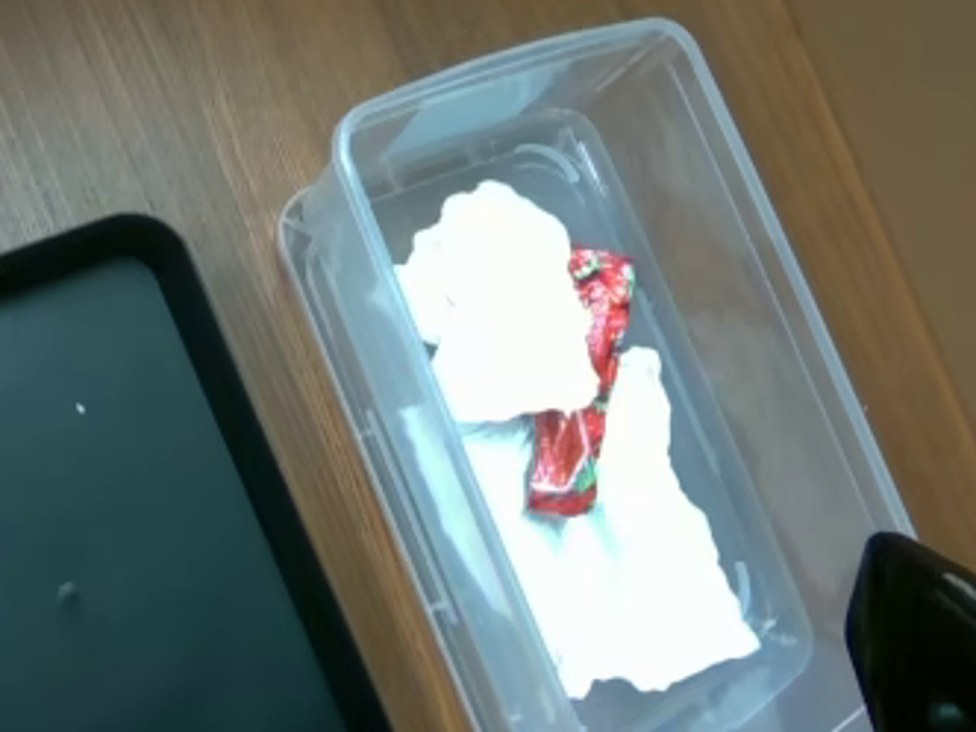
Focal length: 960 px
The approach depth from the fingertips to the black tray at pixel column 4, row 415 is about 25.2 cm.
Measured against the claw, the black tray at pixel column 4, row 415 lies left.
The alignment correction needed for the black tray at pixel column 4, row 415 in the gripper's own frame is 16.2 cm to the left and 16.5 cm down.
